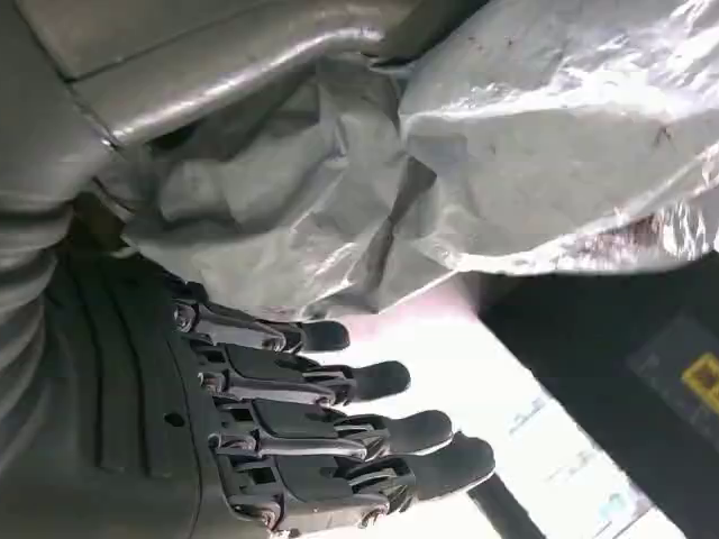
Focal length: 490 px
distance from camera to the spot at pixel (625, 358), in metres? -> About 0.323 metres.
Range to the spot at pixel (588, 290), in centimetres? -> Roughly 34.9 centimetres.
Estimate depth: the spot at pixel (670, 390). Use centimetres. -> Approximately 30.5 centimetres.
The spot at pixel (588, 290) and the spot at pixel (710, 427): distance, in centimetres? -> Somewhere around 11.5 centimetres.
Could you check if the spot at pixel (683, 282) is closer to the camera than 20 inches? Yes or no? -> yes
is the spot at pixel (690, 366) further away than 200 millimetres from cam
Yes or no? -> yes
